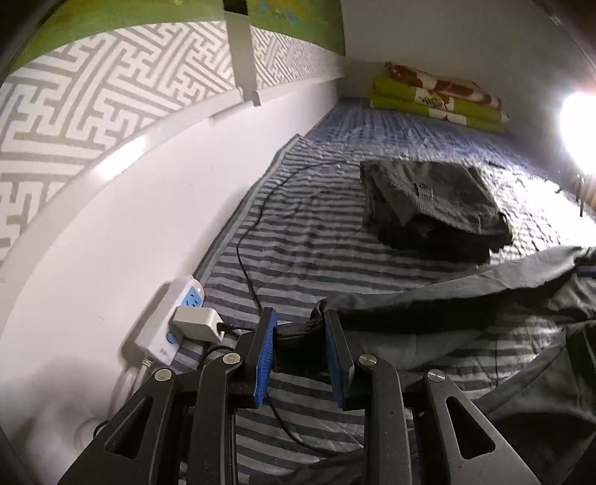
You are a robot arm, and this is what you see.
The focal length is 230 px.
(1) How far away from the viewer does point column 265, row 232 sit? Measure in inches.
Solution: approx. 15.8 inches
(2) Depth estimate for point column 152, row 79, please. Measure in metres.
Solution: approx. 0.151 metres
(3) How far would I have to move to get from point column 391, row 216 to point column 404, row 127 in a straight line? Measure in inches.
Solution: approx. 31.2 inches
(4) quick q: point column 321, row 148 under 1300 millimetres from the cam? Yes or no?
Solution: yes
